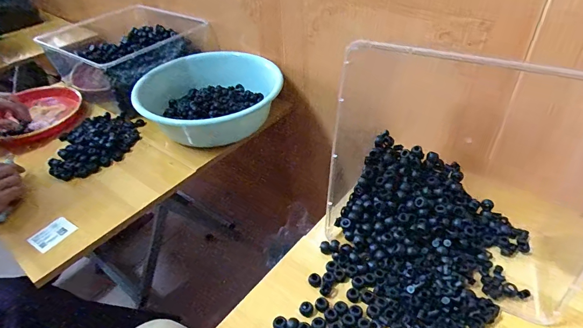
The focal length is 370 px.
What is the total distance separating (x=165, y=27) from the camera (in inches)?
42.35

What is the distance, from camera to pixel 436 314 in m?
0.445

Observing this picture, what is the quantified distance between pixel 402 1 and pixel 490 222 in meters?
0.379

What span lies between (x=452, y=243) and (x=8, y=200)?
74.1 centimetres

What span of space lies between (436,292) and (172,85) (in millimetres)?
702

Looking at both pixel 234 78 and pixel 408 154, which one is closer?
pixel 408 154

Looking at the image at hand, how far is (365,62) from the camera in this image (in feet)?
2.343

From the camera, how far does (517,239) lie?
534 mm

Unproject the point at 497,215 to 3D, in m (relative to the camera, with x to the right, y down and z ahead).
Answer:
(0.310, 0.078, 0.555)

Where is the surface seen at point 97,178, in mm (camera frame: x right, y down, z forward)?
(-392, 29, 743)

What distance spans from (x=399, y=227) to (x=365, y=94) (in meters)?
0.315

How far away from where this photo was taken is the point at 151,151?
0.833 metres

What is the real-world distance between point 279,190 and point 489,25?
61.6 cm

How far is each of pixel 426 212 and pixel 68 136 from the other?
0.728m

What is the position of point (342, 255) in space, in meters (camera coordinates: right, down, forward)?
(0.073, 0.130, 0.525)

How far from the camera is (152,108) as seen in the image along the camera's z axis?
841mm

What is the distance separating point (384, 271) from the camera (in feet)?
1.637

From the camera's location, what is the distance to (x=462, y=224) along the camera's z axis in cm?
51.9

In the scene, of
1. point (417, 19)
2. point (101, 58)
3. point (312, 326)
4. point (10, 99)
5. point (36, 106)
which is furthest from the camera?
point (101, 58)

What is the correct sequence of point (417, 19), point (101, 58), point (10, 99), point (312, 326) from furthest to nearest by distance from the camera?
point (101, 58)
point (10, 99)
point (417, 19)
point (312, 326)

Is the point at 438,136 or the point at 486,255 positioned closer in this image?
the point at 486,255

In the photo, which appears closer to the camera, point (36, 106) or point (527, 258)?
point (527, 258)

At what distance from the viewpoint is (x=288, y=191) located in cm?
99.5
